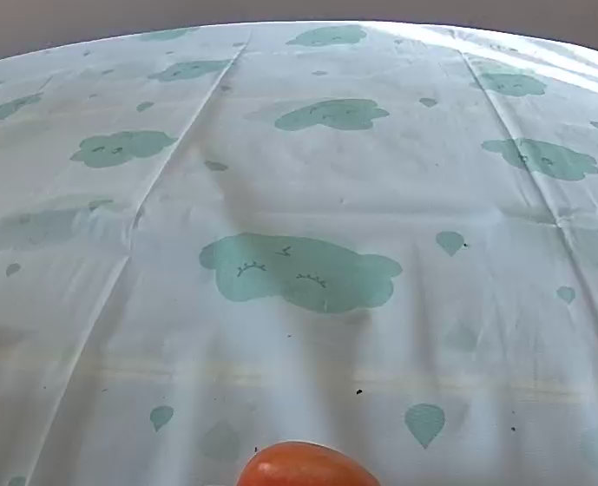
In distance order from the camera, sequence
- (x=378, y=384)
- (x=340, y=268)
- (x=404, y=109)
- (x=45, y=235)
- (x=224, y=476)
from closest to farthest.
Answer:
(x=224, y=476) → (x=378, y=384) → (x=340, y=268) → (x=45, y=235) → (x=404, y=109)

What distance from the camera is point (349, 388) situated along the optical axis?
15.1cm

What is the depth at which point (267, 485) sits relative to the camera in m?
0.098

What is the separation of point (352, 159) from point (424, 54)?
202mm

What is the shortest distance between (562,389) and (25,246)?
223 millimetres

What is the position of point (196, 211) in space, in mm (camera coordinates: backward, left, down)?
(-229, 44, -15)

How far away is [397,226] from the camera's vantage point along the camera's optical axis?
0.214m

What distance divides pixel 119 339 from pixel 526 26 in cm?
69.9

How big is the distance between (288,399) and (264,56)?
326 mm

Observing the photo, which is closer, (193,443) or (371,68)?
(193,443)

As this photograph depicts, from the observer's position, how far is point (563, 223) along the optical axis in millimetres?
218

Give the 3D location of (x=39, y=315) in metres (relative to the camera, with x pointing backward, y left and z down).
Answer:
(-0.183, 0.097, 0.023)

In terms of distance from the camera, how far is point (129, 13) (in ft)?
2.309

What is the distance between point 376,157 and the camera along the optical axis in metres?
0.264

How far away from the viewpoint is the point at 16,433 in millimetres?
140

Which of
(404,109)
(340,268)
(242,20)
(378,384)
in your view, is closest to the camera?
(378,384)

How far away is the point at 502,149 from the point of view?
0.901 ft

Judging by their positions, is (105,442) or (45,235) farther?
(45,235)

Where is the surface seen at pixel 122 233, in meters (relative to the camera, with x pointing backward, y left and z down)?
(-0.220, 0.074, -0.006)

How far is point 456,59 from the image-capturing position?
1.323 feet

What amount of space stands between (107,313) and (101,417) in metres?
0.045

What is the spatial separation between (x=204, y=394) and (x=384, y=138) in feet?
0.592

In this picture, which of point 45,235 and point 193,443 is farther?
point 45,235
